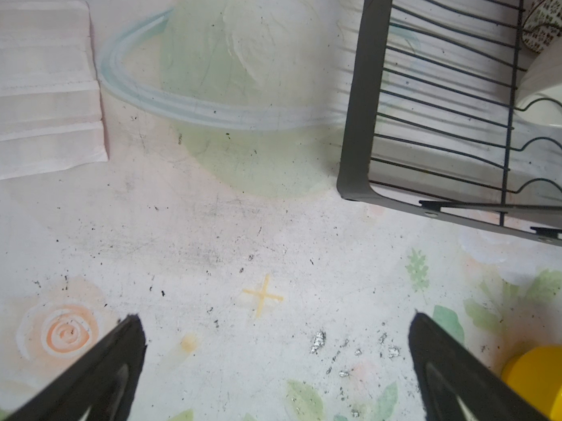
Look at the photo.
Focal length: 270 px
(1) Is the yellow bowl seen at <546, 376> on the right-hand or left-hand side of the dish rack seen at <442, 155> in this picture?
Solution: Right.
(2) In the image, should the dish rack seen at <442, 155> move up or down to reach the yellow bowl seen at <546, 376>?
Solution: Down.
